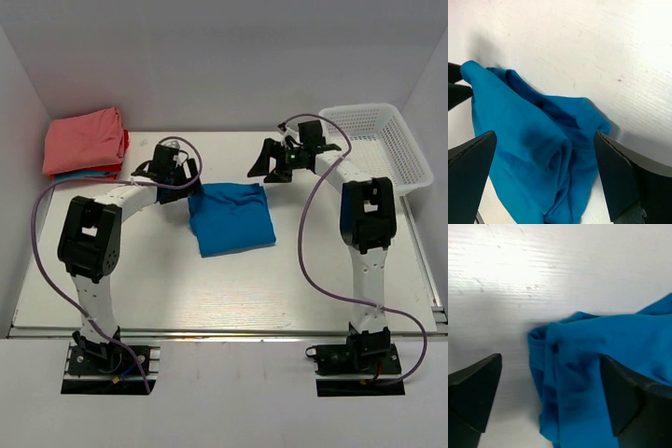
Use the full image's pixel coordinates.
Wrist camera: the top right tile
Prompt: If you want to line up with the rumpled blue cloth seen at <529, 149>, is it a left or a right move?
Response: It's left for the rumpled blue cloth seen at <529, 149>.

